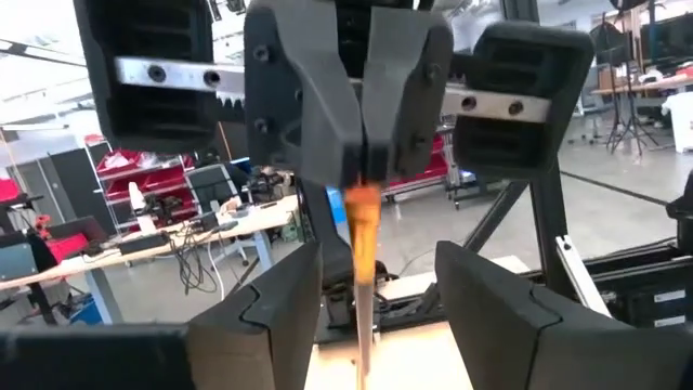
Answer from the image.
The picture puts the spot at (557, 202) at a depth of 54 cm.
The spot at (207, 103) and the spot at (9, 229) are 293 cm apart.
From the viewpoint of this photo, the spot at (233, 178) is 377 cm away.
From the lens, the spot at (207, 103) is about 15 cm away.
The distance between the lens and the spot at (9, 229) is 219 cm.
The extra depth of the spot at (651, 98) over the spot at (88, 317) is 144 cm.
